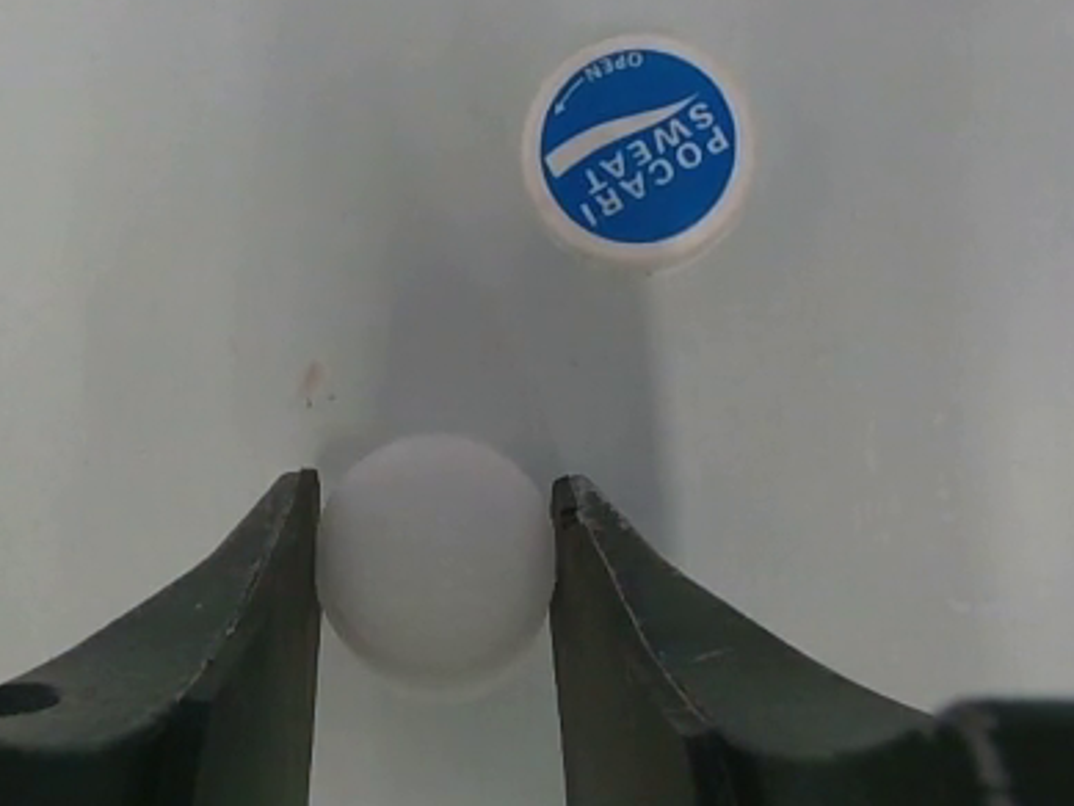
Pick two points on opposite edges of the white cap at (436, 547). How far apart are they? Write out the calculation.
Actual size ~ 3.3 cm
Edge pixels: (436, 434), (436, 691)
Size in pixels = 691 - 434 = 257 px
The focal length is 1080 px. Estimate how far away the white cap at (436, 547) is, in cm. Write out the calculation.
Depth = focal length * actual size / size in pixels = 1080 * 3.3 / 257 = 13.9 cm
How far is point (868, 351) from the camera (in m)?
0.147
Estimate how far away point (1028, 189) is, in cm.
14.3
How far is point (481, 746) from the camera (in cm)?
15.8
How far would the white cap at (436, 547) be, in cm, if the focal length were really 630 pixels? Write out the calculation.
Depth = focal length * actual size / size in pixels = 630 * 3.3 / 257 = 8.1 cm
